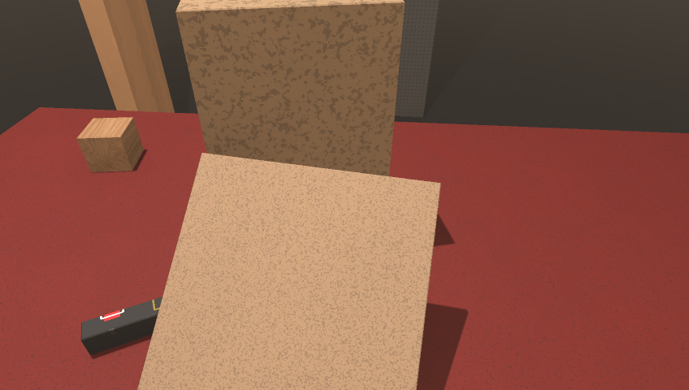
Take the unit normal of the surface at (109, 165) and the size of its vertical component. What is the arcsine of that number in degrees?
0
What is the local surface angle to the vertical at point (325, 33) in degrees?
0
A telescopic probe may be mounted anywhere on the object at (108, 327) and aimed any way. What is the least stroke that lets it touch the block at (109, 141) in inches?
8.2
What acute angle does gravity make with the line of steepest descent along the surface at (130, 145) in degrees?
0
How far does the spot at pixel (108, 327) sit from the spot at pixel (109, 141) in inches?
9.0
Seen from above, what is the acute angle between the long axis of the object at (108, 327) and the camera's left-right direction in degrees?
25
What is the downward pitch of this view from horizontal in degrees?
38
